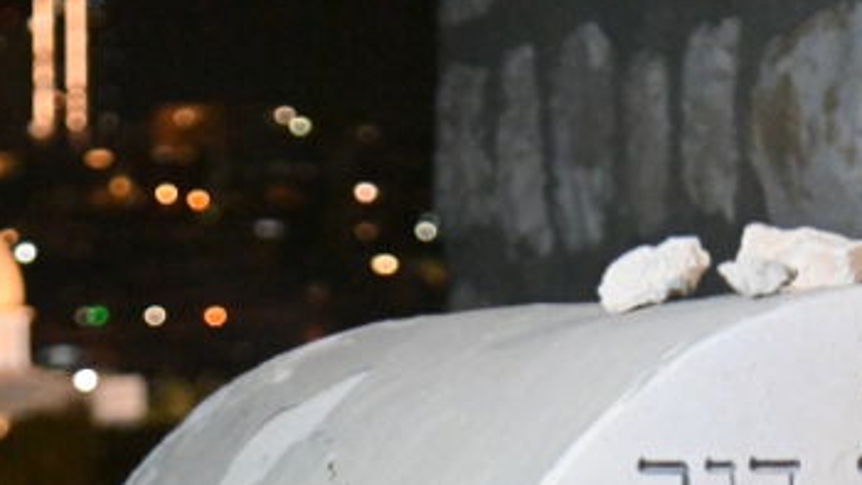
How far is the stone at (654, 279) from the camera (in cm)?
486.0
